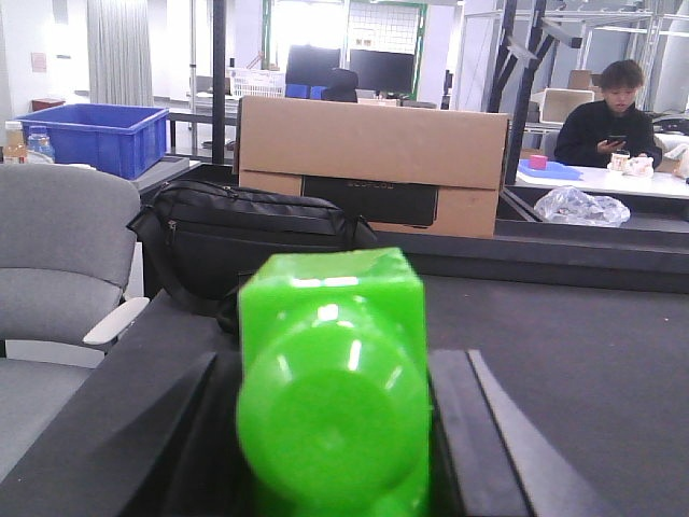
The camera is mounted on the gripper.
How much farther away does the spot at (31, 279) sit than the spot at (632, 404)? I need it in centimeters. 58.2 cm
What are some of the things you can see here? A green object, black bag, cardboard box, grey chair, blue bin, monitors and a person.
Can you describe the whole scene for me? A shiny bright green object is close to the camera, in front of a dark tabletop. Behind it are a black bag and a large cardboard box, with a grey chair and a blue bin to the left. In the background there are monitors, shelves and a person in dark clothes looking at a phone.
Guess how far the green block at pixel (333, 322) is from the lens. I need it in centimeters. 8.1 cm
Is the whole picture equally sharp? No, the nearest part of the picture is blurry while things further back are clearer.
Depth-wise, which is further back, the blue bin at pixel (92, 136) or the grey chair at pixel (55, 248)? The blue bin
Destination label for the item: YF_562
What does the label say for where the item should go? The destination label is YF_562.
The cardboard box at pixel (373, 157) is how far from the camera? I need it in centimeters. 89.9 cm
